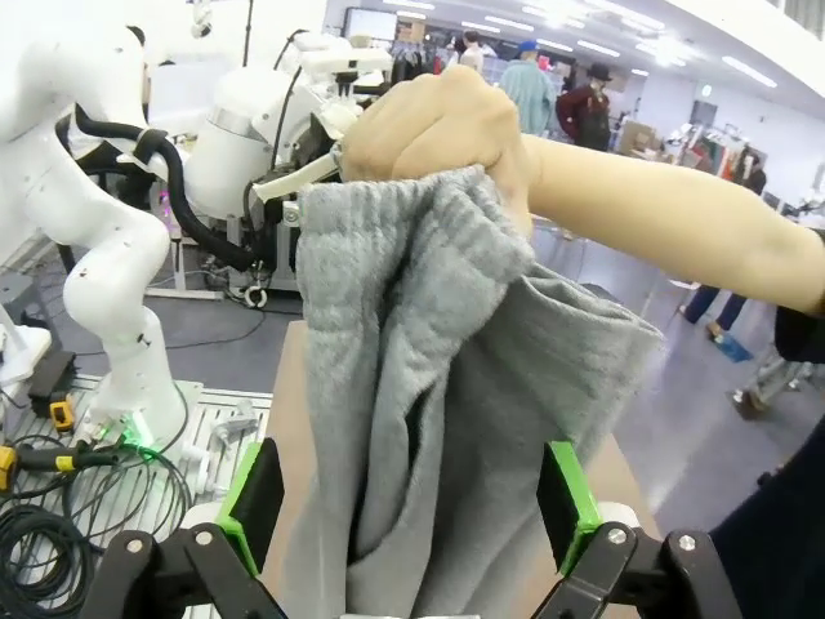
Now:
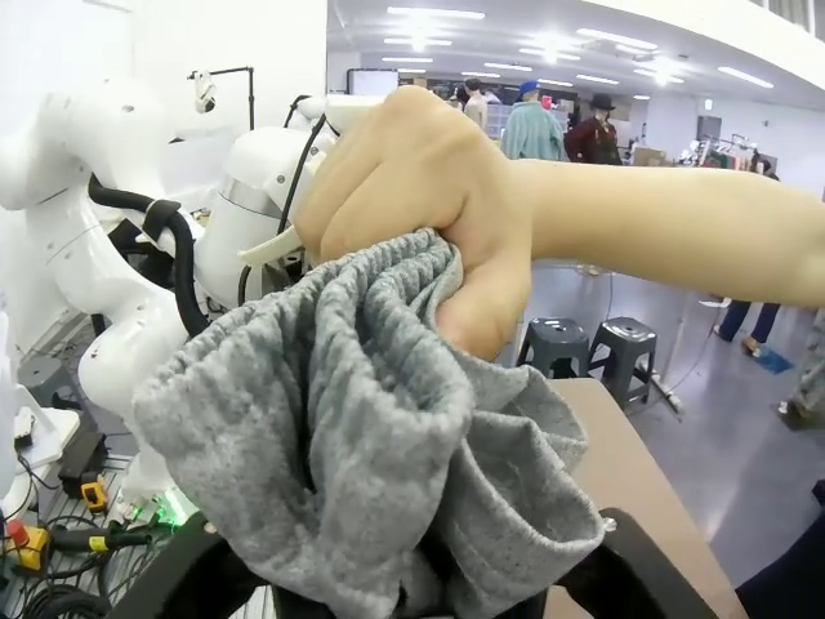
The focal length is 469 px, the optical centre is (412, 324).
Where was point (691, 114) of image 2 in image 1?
[688, 97]
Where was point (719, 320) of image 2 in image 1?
[686, 301]
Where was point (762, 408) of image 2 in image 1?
[718, 393]
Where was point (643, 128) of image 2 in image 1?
[637, 103]
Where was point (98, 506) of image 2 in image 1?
[65, 425]
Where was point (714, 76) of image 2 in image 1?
[717, 65]
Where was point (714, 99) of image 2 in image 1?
[713, 87]
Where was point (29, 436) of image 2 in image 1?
[2, 353]
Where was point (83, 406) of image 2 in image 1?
[50, 325]
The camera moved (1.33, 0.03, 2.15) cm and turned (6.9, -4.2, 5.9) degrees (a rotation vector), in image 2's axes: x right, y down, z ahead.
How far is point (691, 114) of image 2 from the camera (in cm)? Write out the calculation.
In image 1: (688, 97)
Lens distortion: too large to triangulate
Depth ≈ 542.6 cm
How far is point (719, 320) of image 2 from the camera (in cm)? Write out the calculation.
In image 1: (686, 301)
Lens distortion: too large to triangulate
Depth ≈ 327.8 cm
